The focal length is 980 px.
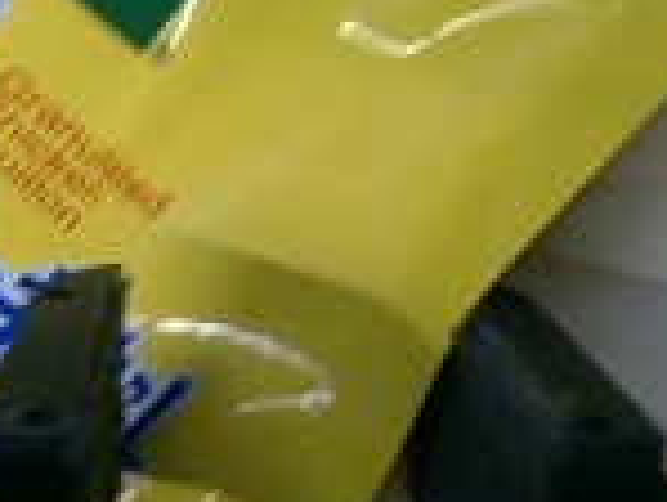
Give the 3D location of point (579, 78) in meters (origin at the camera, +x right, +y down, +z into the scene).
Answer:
(0.021, -0.015, 0.090)

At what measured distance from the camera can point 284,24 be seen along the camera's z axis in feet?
0.325

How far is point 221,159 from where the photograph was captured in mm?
97

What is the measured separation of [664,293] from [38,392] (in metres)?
0.071

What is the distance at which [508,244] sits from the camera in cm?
8.8

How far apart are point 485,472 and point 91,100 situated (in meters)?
0.058

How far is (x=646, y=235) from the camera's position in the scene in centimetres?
11.5

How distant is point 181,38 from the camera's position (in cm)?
10.4

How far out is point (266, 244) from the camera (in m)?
0.092

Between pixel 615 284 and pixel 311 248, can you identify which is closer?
pixel 311 248

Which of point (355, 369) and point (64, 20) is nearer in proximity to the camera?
point (355, 369)

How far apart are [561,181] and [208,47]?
1.51 inches

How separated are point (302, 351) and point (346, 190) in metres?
0.016

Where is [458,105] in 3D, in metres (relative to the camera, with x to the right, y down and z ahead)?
(0.011, -0.013, 0.092)

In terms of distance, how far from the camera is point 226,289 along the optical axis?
93 millimetres

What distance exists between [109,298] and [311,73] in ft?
0.096

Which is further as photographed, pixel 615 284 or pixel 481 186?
pixel 615 284

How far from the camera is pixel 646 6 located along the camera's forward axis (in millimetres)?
90

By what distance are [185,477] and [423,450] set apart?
22mm

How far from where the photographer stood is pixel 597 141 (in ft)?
0.290

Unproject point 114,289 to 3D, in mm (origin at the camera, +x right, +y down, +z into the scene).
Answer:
(-21, 4, 92)
